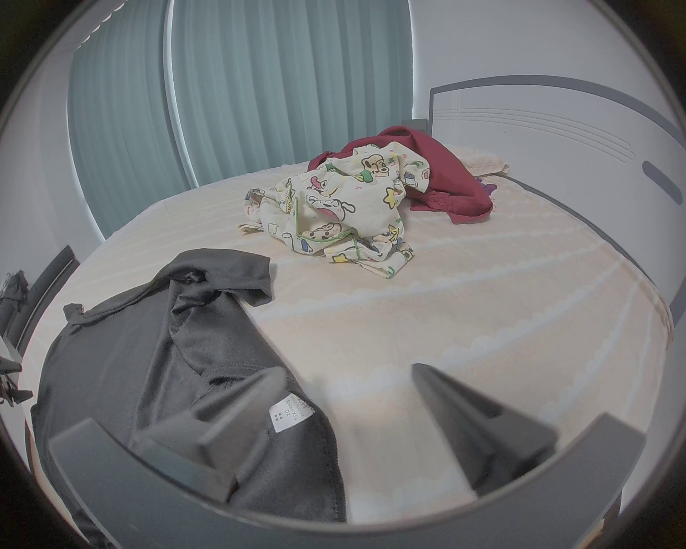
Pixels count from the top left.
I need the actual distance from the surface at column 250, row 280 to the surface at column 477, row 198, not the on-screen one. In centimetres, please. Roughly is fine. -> 38 centimetres
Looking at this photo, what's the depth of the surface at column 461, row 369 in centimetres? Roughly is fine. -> 11 centimetres
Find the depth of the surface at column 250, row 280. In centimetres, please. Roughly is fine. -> 17 centimetres
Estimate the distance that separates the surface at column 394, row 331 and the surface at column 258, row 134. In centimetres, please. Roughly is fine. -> 155 centimetres
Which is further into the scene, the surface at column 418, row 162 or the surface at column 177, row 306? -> the surface at column 418, row 162
